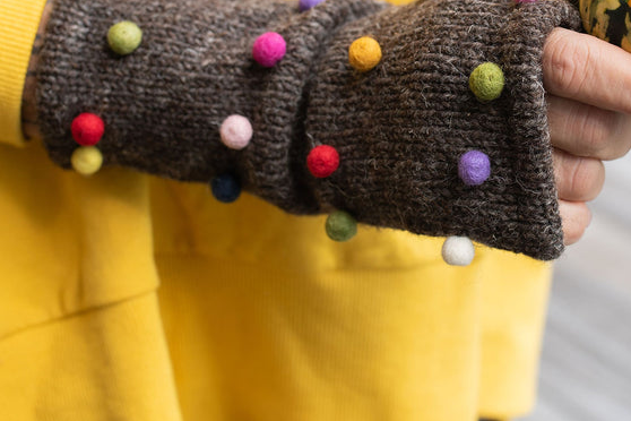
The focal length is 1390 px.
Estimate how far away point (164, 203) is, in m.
0.610
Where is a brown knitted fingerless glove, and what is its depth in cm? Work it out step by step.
Location: (314, 97)
Edges: (41, 54), (544, 136)
Size in the image = √((544 - 41)² + (136 - 54)²) = 510 px
True size ≈ 19.4 cm
Depth = focal length · true size / size in the image = 1390 · 19.4 / 510 = 52.9 cm
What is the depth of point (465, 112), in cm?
49.8
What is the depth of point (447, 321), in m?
0.625
